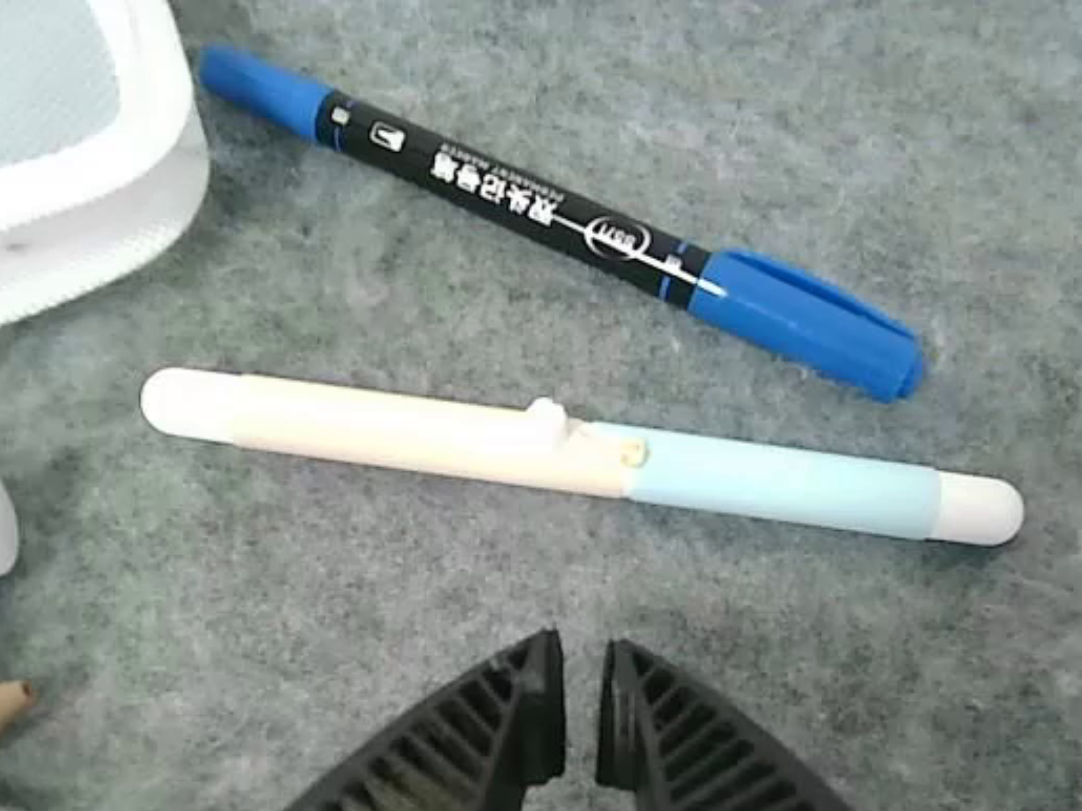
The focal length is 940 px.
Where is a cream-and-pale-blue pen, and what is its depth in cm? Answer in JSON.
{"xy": [578, 452], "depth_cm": 15.2}
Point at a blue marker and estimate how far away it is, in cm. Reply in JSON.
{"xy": [557, 221], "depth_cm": 16.8}
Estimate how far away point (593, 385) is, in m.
0.165
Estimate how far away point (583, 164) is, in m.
0.179
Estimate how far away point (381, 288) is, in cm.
16.9
